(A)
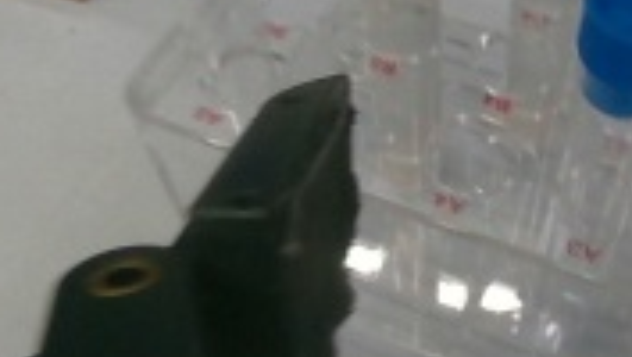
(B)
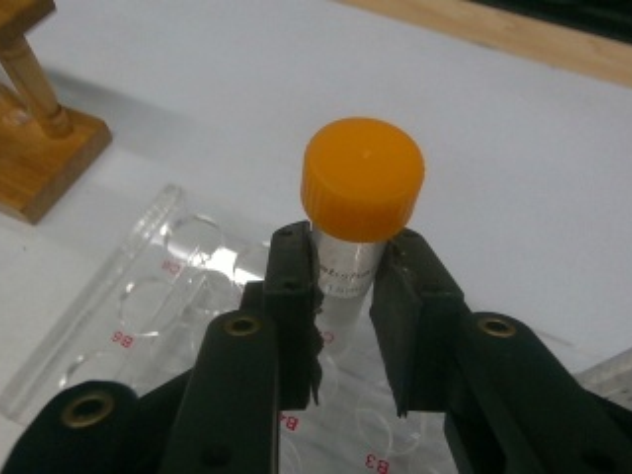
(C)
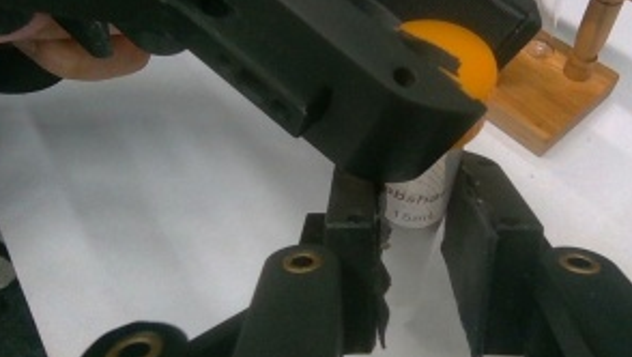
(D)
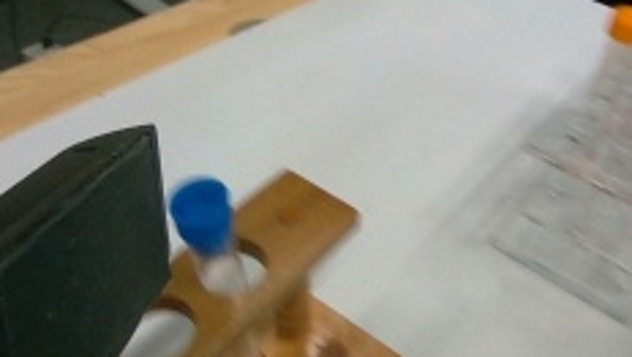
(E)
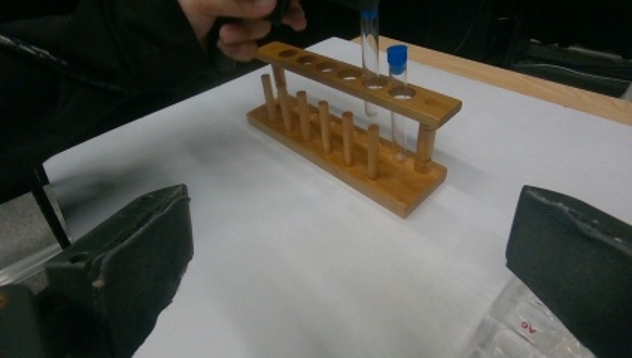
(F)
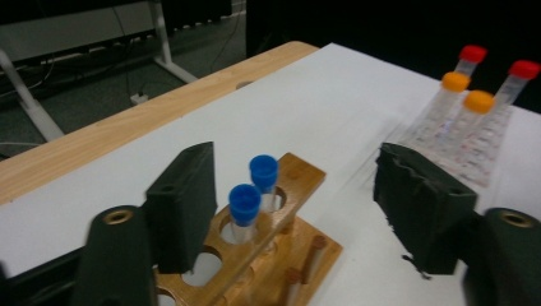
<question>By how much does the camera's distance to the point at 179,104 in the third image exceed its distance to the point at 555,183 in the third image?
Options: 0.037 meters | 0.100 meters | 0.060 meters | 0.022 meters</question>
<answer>0.060 meters</answer>
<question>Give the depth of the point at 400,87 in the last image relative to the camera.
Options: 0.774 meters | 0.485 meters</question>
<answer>0.485 meters</answer>
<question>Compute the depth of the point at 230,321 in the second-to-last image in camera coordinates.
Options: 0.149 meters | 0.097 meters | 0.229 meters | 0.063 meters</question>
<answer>0.229 meters</answer>
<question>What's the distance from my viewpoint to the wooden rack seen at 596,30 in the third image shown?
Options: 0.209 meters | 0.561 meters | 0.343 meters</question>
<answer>0.209 meters</answer>
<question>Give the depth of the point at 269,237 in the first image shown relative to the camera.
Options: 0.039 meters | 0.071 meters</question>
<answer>0.071 meters</answer>
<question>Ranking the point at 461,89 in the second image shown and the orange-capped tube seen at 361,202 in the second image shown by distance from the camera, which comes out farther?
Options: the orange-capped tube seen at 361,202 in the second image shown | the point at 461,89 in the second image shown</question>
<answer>the point at 461,89 in the second image shown</answer>
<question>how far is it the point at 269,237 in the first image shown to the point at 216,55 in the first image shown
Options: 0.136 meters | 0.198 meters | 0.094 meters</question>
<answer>0.094 meters</answer>
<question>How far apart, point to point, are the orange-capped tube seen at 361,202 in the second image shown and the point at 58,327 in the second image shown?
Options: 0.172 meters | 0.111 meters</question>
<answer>0.172 meters</answer>
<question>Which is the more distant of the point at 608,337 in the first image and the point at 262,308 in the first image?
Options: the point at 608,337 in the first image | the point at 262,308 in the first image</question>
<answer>the point at 608,337 in the first image</answer>
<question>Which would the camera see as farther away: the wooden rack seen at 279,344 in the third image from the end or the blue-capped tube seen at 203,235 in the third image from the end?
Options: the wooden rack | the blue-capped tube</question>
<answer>the wooden rack</answer>
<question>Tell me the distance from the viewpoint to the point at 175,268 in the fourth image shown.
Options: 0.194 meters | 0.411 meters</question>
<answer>0.194 meters</answer>
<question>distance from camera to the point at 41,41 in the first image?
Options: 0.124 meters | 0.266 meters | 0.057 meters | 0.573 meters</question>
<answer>0.266 meters</answer>
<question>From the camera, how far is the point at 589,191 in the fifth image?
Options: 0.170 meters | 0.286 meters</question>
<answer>0.286 meters</answer>
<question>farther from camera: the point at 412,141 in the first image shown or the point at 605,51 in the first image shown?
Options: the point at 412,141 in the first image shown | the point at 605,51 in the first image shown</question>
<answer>the point at 412,141 in the first image shown</answer>
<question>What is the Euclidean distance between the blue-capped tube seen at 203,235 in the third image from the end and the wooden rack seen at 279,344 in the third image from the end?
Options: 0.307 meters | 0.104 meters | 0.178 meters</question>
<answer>0.104 meters</answer>
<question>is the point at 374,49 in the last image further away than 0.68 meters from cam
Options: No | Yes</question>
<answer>Yes</answer>
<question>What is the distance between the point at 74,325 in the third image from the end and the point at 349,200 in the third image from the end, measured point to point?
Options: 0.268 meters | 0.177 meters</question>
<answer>0.268 meters</answer>
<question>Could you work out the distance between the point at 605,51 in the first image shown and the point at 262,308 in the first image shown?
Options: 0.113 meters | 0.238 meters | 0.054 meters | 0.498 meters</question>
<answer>0.054 meters</answer>
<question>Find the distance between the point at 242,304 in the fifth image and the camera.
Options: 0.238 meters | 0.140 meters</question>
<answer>0.238 meters</answer>
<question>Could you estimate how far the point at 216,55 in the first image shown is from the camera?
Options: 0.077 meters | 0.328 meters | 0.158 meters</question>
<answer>0.158 meters</answer>
